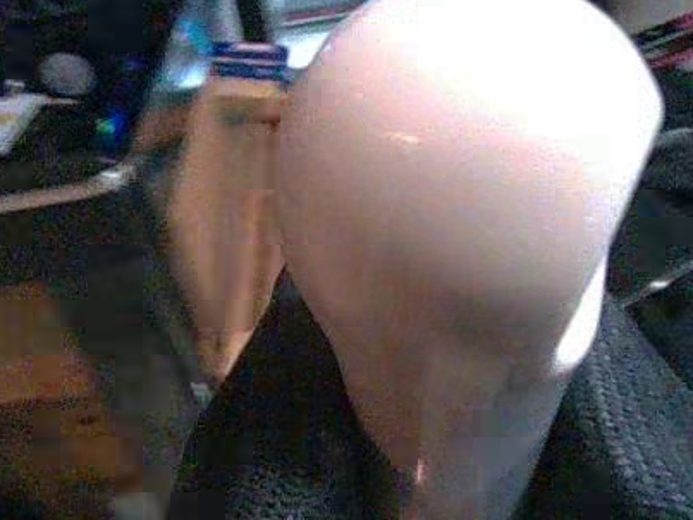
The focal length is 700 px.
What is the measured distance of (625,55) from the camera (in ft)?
0.196

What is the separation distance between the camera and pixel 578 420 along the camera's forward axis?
0.208 feet

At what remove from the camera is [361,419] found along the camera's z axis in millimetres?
64

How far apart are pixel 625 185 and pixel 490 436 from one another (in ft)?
0.079

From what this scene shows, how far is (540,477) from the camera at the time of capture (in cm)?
7.0

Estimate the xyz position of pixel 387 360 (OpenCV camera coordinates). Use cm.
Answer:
(0.3, 0.8, 5.6)

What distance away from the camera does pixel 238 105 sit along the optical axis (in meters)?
1.040

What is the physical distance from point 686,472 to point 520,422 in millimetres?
15

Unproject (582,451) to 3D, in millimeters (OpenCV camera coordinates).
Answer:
(21, 17, 63)

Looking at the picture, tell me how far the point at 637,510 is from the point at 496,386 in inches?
0.66

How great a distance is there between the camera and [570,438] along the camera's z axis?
6.4cm

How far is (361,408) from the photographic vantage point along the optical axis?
63mm

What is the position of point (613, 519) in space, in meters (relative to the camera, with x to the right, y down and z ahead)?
(0.023, 0.022, 0.061)

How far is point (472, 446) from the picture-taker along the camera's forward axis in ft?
0.198

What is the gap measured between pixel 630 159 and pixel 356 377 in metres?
0.030

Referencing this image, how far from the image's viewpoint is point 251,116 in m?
1.013
